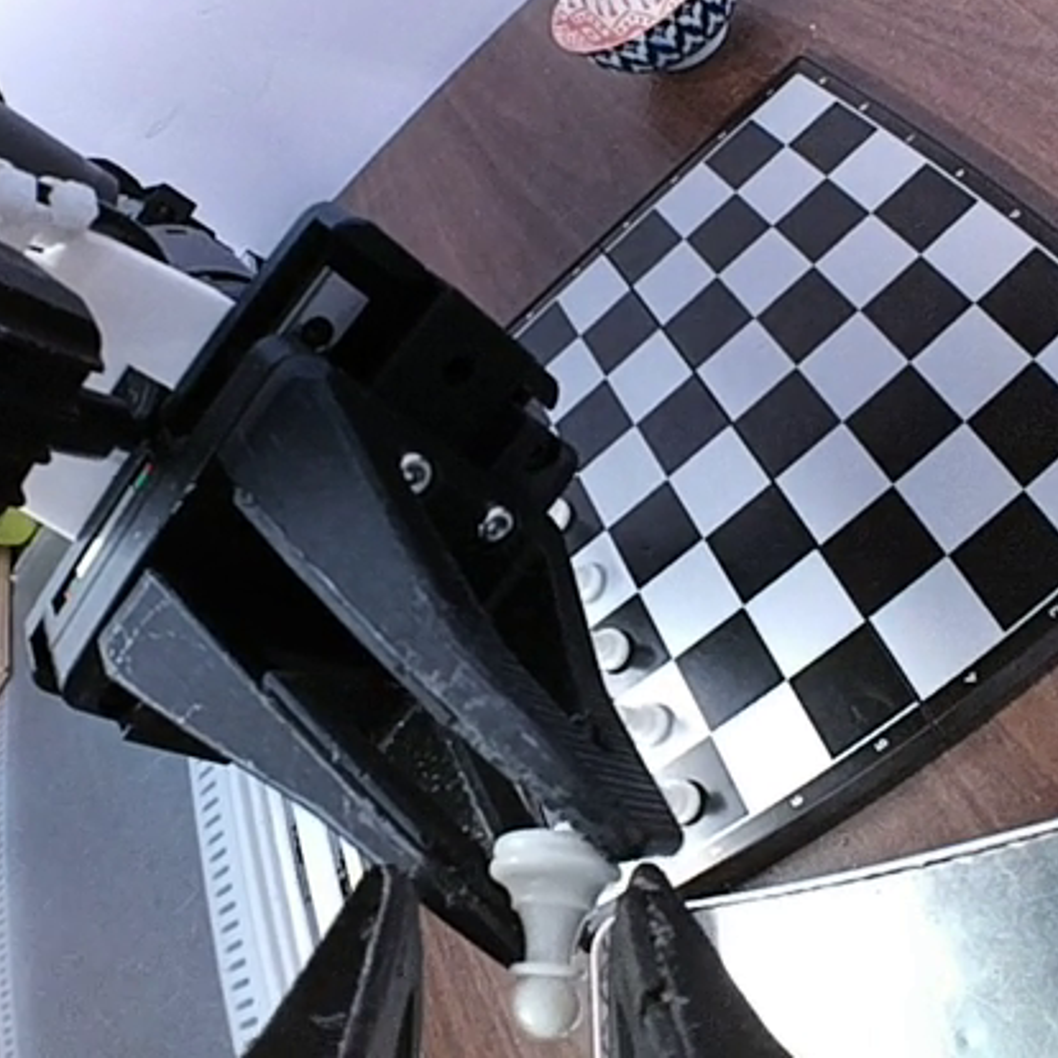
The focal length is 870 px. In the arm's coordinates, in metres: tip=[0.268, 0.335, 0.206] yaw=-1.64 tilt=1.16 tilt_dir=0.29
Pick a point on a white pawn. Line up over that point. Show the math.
White pawn: pixel (550, 872)
Spot straight below the gripper: (512, 903)
Error right in the picture: about 0.007 m
Error up in the picture: about 0.002 m
Picture right, in the arm's axes = (cos(yaw), sin(yaw)) = (cos(-1.64), sin(-1.64)) = (-0.069, -0.998)
Picture up, in the arm's axes = (-sin(yaw), cos(yaw)) = (0.998, -0.069)
Move = error right * picture right + error up * picture up = 0.007 * (-0.069, -0.998) + 0.002 * (0.998, -0.069) = (0.002, -0.007) m
Goal = tip + move = (0.268, 0.335) + (0.002, -0.007) = (0.270, 0.328) m
Length of the move = sqrt(0.002^2 + (-0.007)^2) = 0.007 m
Lined up before moving (within 0.02 m)? 0.007 < 0.02, so yes
